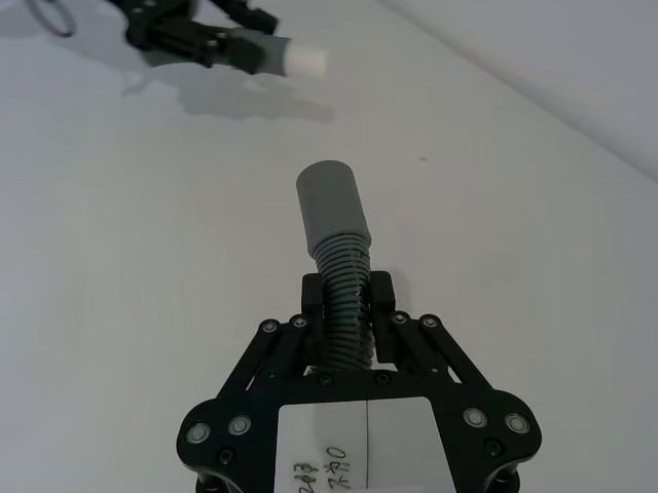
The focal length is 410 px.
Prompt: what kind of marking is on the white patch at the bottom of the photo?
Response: dark handwriting

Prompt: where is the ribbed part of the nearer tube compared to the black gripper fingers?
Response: between the two fingers

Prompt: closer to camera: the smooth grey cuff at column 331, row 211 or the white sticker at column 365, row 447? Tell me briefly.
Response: The closer one is the white sticker.

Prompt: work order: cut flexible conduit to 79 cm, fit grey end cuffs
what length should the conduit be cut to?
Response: it should be cut to 79 cm.

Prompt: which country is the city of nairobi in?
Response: nairobi is in kenya.

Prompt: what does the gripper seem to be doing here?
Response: holding a ribbed grey tube

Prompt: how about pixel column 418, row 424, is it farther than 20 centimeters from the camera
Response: no

